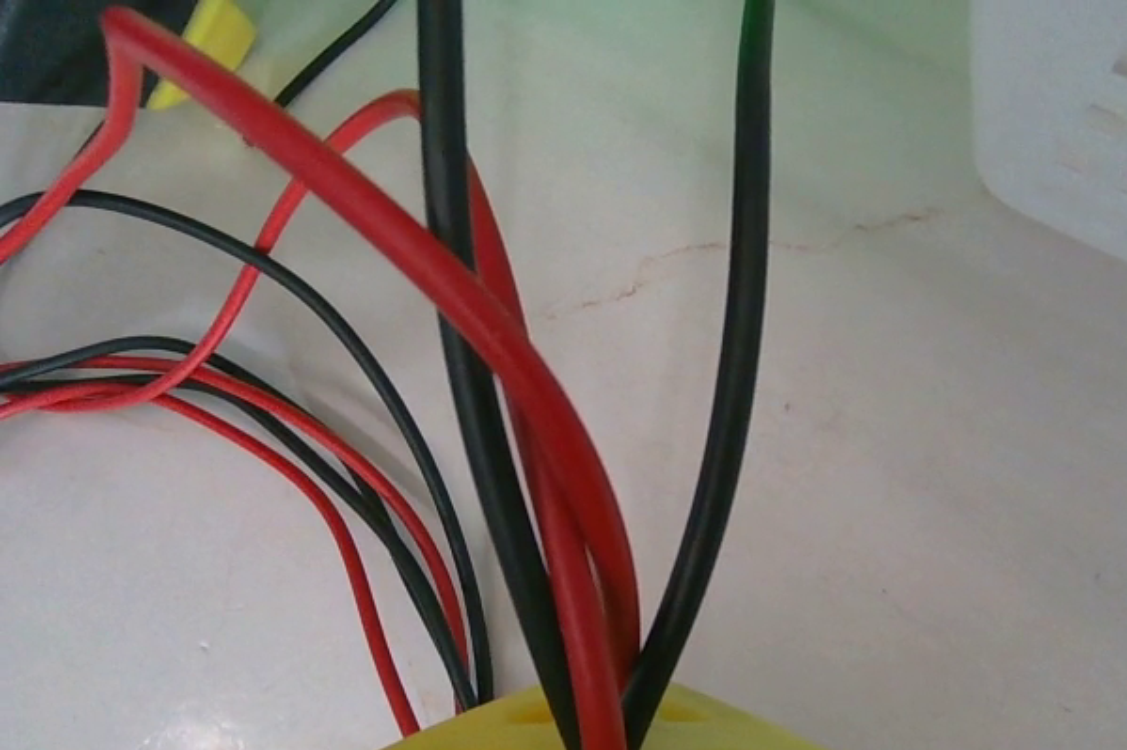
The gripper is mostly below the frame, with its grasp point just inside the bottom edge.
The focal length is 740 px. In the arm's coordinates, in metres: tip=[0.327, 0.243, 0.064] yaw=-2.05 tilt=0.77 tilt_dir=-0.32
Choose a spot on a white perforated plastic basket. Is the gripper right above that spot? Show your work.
White perforated plastic basket: at (1122, 85)
Going straight down, the gripper lands at: (646, 701)
Error right in the picture ≈ 0.069 m
Error up in the picture ≈ 0.080 m
Picture right, in the arm's axes = (cos(yaw), sin(yaw)) = (cos(-2.05), sin(-2.05)) = (-0.461, -0.887)
Picture up, in the arm's axes = (-sin(yaw), cos(yaw)) = (0.887, -0.461)
Move = error right × picture right + error up × picture up = 0.069 × (-0.461, -0.887) + 0.080 × (0.887, -0.461) = (0.039, -0.098) m
New position = tip + move = (0.327, 0.243) + (0.039, -0.098) = (0.366, 0.145) m
Length of the move = √(0.039² + (-0.098)²) = 0.105 m
Lined up (within 0.02 m)? 0.105 ≥ 0.02, so no
